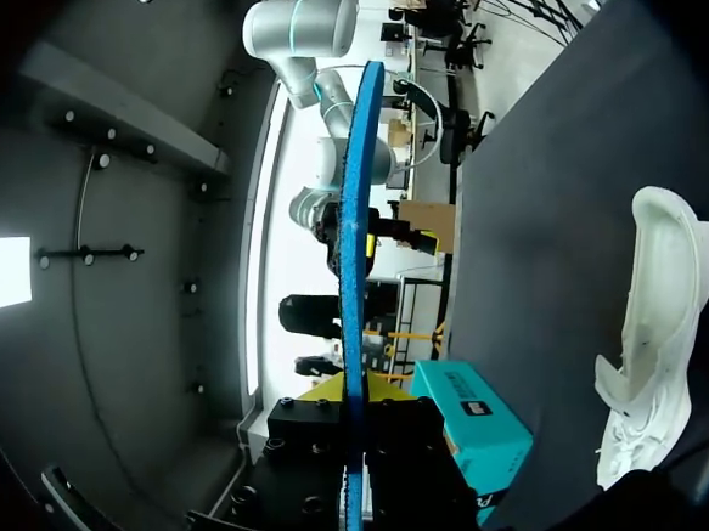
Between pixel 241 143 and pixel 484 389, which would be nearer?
pixel 484 389

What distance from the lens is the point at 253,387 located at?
3028 mm

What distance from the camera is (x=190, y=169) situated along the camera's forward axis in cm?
245.7

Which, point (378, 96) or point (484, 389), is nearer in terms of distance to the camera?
point (378, 96)

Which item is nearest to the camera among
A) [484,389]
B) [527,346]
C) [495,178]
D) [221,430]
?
[527,346]

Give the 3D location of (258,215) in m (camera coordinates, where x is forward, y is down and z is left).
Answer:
(2.967, -0.619, 1.178)

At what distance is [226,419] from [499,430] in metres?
4.01

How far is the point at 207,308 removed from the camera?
3027 mm

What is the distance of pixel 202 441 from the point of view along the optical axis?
2.57 metres

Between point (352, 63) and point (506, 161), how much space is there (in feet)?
13.04

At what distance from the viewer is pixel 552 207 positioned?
0.35 metres

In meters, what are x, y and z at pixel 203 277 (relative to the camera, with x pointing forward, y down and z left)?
(3.009, 0.144, 2.012)

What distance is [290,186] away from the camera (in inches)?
130.61

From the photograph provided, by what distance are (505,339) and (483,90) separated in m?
2.93

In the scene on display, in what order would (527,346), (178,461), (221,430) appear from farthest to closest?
(221,430) → (178,461) → (527,346)

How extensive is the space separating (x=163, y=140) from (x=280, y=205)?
73.74 inches

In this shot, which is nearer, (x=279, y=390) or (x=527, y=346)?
(x=527, y=346)

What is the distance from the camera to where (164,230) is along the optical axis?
7.577 ft

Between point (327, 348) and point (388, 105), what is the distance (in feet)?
10.81

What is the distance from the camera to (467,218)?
31.97 inches

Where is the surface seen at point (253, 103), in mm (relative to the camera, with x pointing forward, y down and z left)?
(2942, -2328, 1438)

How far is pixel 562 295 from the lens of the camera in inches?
12.19

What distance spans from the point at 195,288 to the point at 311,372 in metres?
1.83
